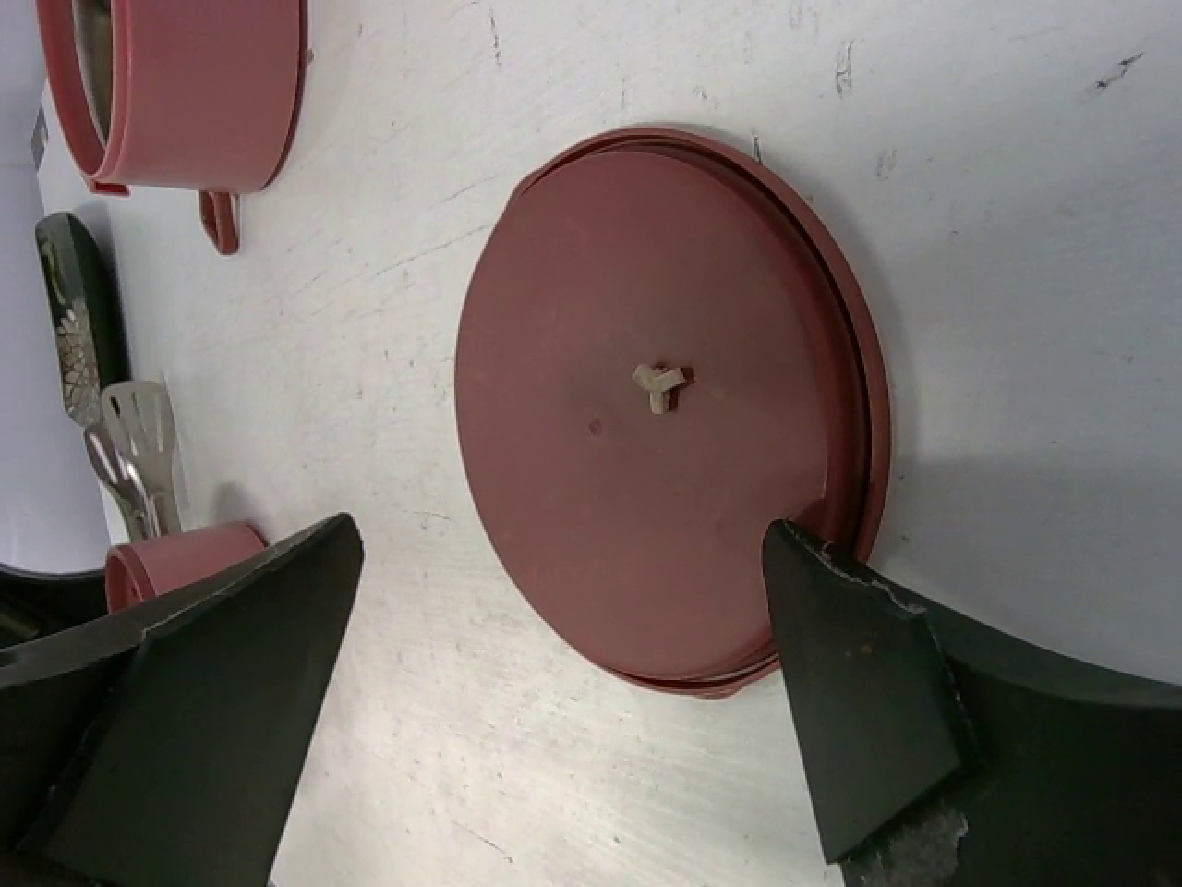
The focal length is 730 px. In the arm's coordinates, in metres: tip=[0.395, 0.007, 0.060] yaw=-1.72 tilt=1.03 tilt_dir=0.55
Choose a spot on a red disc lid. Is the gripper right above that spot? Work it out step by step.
Red disc lid: at (662, 383)
Going straight down, the gripper lands at: (670, 508)
Error right in the image ≈ -0.001 m
Error up in the image ≈ 0.030 m
Image right, in the arm's axes = (cos(yaw), sin(yaw)) = (cos(-1.72), sin(-1.72)) = (-0.149, -0.989)
Image up, in the arm's axes = (-sin(yaw), cos(yaw)) = (0.989, -0.149)
Move = error right * image right + error up * image up = -0.001 * (-0.149, -0.989) + 0.030 * (0.989, -0.149) = (0.030, -0.003) m
Goal = tip + move = (0.395, 0.007) + (0.030, -0.003) = (0.425, 0.004) m
Length of the move = sqrt(0.030^2 + (-0.003)^2) = 0.030 m
Lined up (within 0.02 m)? 0.030 >= 0.02, so no
